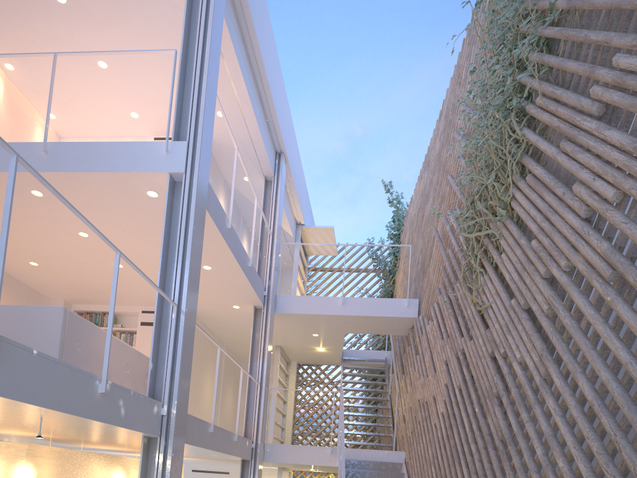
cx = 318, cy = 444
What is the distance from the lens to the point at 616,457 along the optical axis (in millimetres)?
4012

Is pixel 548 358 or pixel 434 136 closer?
pixel 548 358

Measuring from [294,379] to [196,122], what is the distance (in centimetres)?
380

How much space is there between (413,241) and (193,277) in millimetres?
3177

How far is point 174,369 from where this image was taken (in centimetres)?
250

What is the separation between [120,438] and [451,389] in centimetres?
186

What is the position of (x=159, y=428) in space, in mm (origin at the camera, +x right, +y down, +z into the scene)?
(-759, -78, 2445)

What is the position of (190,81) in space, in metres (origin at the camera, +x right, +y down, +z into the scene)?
(-0.67, -1.90, 2.68)

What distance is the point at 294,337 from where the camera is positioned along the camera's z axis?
207 inches

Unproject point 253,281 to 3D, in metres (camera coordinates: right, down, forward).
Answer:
(-0.51, -1.28, 4.01)

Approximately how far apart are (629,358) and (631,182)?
45cm

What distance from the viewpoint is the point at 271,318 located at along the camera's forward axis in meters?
4.42

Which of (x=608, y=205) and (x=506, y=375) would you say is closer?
(x=608, y=205)

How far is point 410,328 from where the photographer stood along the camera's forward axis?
4.59 metres

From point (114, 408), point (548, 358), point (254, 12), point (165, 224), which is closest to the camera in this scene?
point (548, 358)

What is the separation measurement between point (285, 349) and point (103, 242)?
260 centimetres

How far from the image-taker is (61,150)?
264 cm

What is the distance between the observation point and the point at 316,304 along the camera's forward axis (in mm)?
4520

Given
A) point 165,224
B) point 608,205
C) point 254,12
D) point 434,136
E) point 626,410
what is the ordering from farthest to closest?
point 434,136 > point 254,12 > point 165,224 > point 608,205 > point 626,410

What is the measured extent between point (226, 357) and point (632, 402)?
4919 mm

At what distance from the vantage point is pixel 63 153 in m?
2.64

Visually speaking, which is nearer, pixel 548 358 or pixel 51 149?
pixel 548 358

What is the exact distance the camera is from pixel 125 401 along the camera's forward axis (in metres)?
2.10
